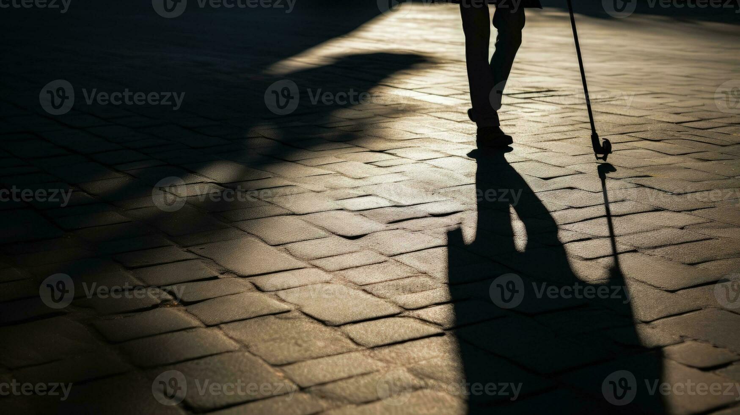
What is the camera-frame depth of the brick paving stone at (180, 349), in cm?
245.5
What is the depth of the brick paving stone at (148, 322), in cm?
260.9
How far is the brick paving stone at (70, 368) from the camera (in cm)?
230.9
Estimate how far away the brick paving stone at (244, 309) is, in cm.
273.8
